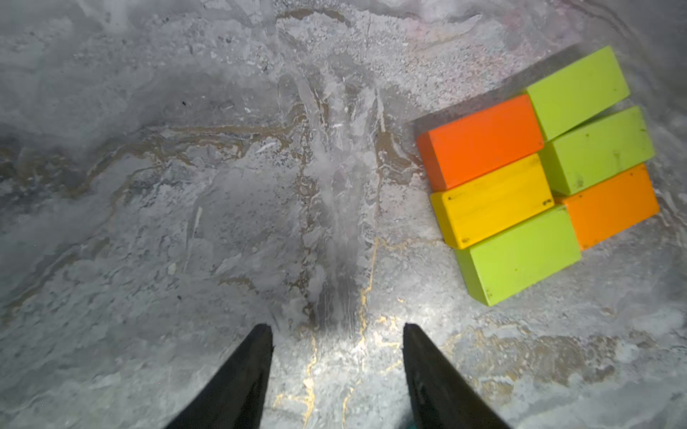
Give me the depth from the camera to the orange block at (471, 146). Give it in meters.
The camera is 0.123 meters from the orange block at (471, 146).
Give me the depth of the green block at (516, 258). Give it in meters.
The camera is 0.124 meters from the green block at (516, 258).
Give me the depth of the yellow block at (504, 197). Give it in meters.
The camera is 0.124 meters from the yellow block at (504, 197).
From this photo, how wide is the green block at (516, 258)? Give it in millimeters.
Around 30 millimeters across.
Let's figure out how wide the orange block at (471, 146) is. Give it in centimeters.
It's about 2.9 centimeters across.
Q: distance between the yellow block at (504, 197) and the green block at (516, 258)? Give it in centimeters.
About 3.0 centimeters, straight-line.
